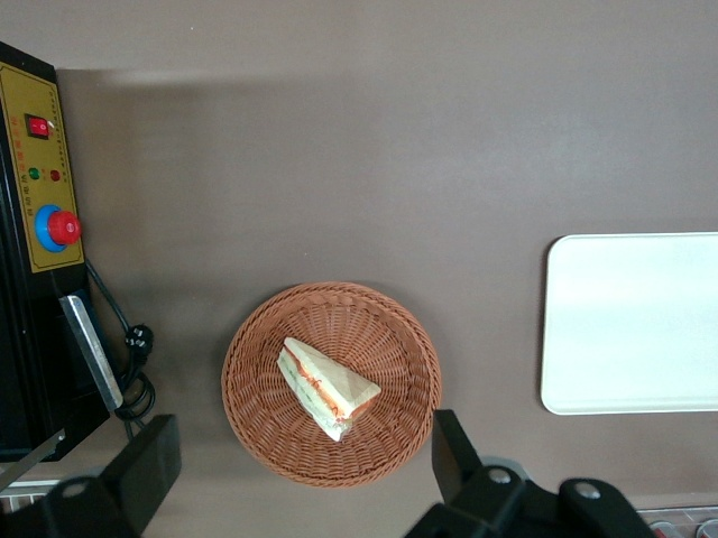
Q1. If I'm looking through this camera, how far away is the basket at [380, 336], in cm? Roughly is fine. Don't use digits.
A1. Sixty-one centimetres.

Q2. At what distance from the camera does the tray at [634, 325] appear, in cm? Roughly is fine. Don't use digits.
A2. Sixty-two centimetres.

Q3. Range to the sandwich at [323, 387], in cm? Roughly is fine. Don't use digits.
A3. Fifty-three centimetres.

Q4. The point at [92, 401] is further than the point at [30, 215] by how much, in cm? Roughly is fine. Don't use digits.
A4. Nine centimetres.

